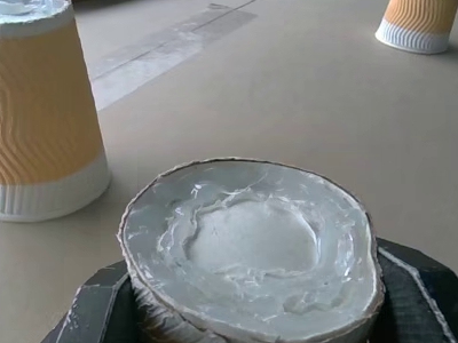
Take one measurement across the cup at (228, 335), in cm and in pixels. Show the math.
Actual span ≈ 4.0 cm
Endpoints: (141, 335), (369, 335)
Span in pixels = 369 - 141 = 228 px
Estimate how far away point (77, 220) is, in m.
0.20
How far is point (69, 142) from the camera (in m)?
0.19
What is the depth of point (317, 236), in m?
0.09
